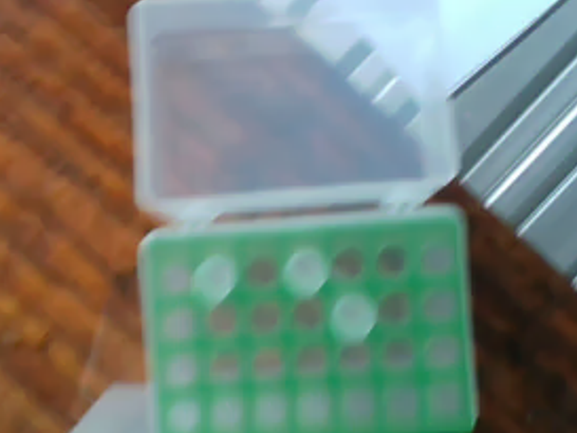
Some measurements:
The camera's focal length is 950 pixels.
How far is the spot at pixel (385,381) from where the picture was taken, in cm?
37.3 cm

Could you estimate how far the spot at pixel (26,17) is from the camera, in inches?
19.5 in

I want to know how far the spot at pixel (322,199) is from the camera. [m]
0.385 m

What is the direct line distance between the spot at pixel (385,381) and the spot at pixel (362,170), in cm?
8.6 cm

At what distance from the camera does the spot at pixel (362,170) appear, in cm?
39.6 cm

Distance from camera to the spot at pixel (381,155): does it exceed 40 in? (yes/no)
no

